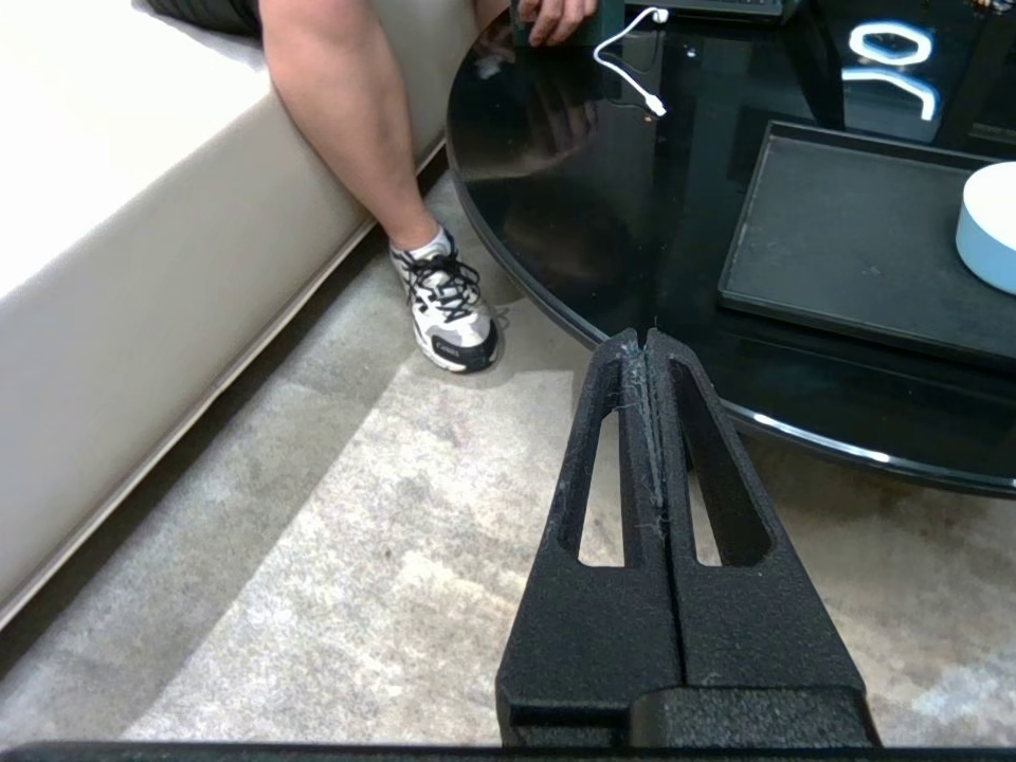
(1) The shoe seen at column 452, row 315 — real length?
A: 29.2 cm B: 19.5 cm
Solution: B
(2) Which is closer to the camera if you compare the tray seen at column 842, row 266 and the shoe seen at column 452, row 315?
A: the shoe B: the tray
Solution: B
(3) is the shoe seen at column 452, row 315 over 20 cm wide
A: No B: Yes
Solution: A
